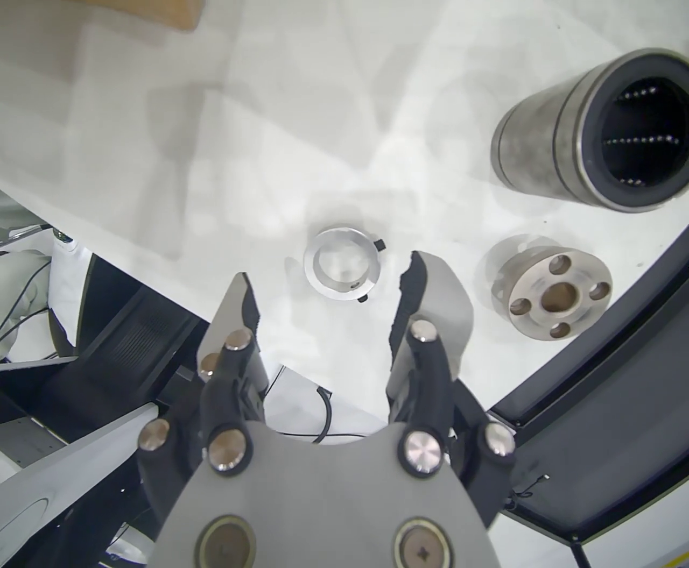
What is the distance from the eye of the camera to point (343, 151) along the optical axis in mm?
150

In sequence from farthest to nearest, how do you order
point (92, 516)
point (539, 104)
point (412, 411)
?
point (92, 516) → point (539, 104) → point (412, 411)

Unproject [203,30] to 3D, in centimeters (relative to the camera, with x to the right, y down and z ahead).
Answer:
(-7.6, -14.1, 13.7)

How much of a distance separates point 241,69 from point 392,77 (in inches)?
3.41

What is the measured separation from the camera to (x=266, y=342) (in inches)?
8.38

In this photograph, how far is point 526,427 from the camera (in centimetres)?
43.3

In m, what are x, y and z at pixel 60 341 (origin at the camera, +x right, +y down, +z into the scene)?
(-0.685, 0.170, 0.595)

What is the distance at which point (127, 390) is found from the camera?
1.638 feet

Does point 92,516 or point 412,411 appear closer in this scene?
point 412,411

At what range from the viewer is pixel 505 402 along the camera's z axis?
81.0 cm

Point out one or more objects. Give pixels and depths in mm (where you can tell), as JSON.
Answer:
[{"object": "small metal ring collar", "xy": [342, 264]}, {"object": "round metal flange", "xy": [550, 295], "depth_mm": 142}, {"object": "dark bore", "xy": [642, 154]}]

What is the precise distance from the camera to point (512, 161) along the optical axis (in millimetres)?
116

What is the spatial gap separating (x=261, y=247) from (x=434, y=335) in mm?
136

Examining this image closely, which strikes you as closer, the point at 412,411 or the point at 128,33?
the point at 412,411

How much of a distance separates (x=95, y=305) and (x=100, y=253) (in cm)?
48.2

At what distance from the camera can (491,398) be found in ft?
0.639

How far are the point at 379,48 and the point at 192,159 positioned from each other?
0.132 metres

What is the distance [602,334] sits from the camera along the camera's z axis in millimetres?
674
